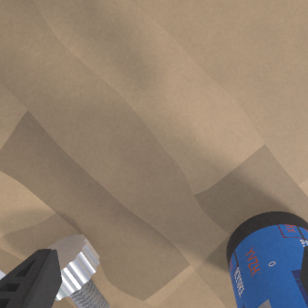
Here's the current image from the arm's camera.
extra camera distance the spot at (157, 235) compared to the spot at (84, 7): 45mm.
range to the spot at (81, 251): 203mm.
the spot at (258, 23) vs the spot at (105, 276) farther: The spot at (105, 276).
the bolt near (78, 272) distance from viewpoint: 201mm.
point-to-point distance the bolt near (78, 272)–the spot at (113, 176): 56mm.
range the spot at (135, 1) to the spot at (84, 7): 24mm.
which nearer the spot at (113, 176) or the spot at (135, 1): The spot at (135, 1).
